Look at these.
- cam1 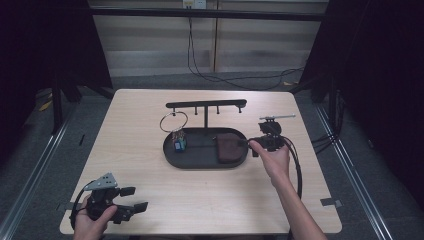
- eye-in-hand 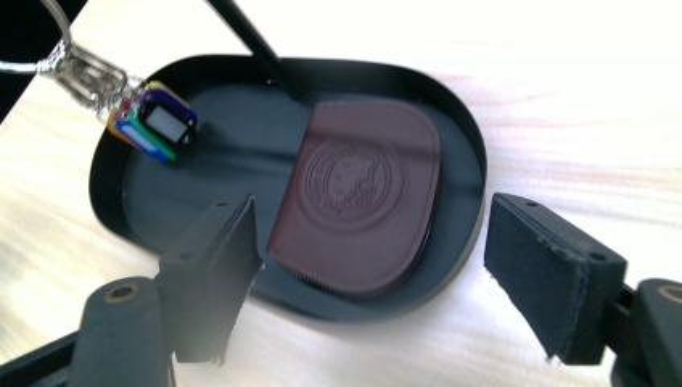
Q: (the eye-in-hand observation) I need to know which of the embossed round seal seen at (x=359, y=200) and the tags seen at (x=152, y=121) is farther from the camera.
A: the tags
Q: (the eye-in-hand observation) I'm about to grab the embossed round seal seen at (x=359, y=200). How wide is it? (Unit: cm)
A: 5.9 cm
